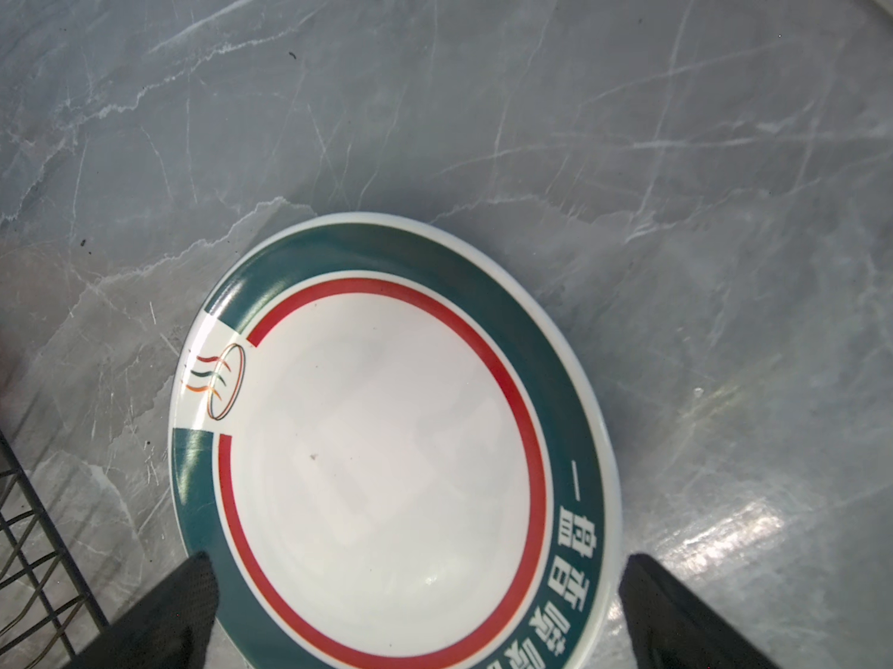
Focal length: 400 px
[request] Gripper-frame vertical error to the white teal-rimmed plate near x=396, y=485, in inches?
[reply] down 1.4 inches
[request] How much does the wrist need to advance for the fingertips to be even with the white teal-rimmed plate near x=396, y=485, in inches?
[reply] 2.5 inches
